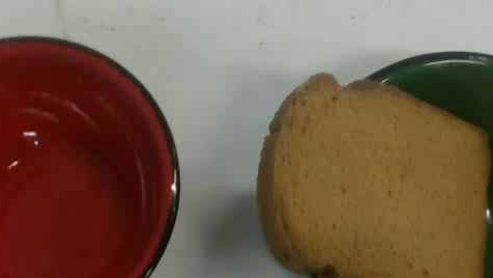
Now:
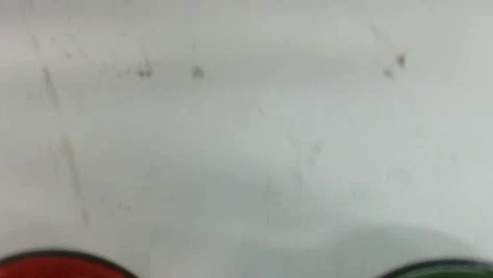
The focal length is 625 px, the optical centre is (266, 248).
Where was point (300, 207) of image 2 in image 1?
[297, 30]
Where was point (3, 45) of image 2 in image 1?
out of view
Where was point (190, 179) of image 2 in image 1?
out of view
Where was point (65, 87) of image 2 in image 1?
out of view
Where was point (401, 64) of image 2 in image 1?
out of view
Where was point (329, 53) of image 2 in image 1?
out of view
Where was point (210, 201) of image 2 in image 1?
[202, 21]
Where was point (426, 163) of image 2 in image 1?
out of view
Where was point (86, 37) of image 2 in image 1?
out of view
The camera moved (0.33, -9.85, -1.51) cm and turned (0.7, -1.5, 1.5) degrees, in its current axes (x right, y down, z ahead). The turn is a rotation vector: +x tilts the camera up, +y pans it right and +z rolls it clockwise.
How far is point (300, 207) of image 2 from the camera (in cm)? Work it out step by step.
Same point in image 1: (297, 30)
Lens distortion: small
Without the rotation = (297, 30) rotated by (-0.7, 1.5, -1.5) degrees = (308, 37)
Disparity in y = 37 - 207 = -170 px
Pixels from centre = 37 - 248 = -211 px
Depth = (focal length · move down - pixels from centre · move ahead) / disparity = (625 · (-9.85) - (-211) · (-1.51)) / (-170) = (-6156.25 - 318.61) / (-170) = -6474.86 / (-170) = 38.1 cm
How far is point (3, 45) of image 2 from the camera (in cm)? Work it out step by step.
Same point in image 1: out of view, so can't triangulate
Estimated depth ≈ 41.3 cm
